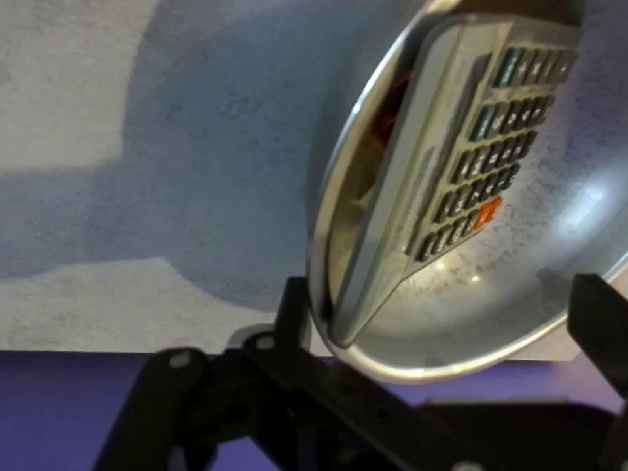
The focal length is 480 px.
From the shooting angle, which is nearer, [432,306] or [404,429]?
[404,429]

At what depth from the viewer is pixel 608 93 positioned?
201 mm

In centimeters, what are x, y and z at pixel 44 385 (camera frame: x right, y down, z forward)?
(-11.4, 6.4, 21.2)

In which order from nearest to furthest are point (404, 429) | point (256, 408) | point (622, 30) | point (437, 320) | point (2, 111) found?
point (404, 429), point (256, 408), point (2, 111), point (622, 30), point (437, 320)

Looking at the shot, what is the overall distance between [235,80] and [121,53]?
0.122ft

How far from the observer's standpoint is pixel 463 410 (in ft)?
0.302

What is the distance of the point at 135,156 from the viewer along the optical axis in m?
0.176

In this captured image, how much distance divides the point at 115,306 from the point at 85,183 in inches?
2.43

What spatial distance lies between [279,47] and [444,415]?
0.448 feet

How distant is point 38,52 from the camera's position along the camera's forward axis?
14.7 centimetres

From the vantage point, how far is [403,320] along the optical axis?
22.2 cm

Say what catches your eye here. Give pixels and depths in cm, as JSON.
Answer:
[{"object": "calculator", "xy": [435, 164], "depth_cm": 13.1}]

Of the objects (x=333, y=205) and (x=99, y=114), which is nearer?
(x=333, y=205)

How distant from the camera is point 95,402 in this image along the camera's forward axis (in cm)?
22.0

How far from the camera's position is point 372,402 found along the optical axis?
8.6cm

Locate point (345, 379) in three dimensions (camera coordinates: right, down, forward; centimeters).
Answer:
(0.6, 2.8, 9.3)

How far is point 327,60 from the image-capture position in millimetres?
182

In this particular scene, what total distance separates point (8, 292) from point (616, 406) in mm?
548
